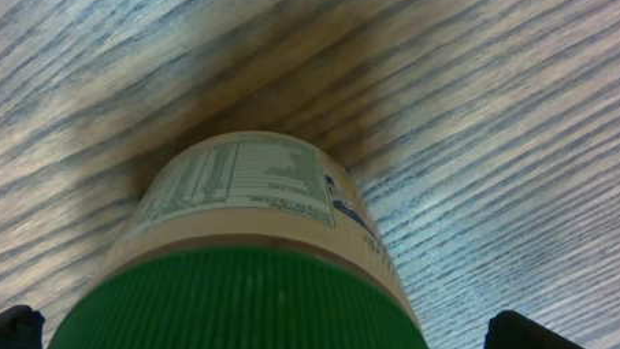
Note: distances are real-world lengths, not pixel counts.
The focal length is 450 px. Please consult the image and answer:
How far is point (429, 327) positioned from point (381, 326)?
3.73 inches

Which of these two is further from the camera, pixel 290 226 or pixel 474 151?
pixel 474 151

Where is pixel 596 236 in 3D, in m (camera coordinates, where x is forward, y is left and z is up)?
(0.143, -0.088, -0.019)

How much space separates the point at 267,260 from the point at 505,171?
0.090 meters

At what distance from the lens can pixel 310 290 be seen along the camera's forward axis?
66mm

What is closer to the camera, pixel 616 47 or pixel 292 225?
pixel 292 225

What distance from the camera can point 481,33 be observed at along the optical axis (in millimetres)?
117

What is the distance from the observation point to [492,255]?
0.469 ft

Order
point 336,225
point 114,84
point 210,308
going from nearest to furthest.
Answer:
1. point 210,308
2. point 336,225
3. point 114,84

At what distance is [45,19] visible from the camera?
10.6 centimetres

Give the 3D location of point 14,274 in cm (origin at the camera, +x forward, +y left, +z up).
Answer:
(13.3, 9.4, -3.2)

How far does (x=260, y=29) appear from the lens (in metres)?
0.112

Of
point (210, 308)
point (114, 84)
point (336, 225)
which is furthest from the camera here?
point (114, 84)

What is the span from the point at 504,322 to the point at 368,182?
2.03 inches

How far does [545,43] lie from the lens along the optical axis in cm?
11.9

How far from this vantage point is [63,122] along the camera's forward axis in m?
0.116

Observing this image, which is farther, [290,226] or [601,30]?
[601,30]

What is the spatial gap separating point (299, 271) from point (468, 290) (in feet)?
0.320

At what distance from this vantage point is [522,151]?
130 mm

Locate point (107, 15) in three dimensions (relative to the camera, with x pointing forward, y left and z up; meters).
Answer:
(0.107, 0.051, 0.040)

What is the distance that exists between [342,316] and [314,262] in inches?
0.42

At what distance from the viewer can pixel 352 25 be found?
113mm

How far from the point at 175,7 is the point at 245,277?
0.247 ft
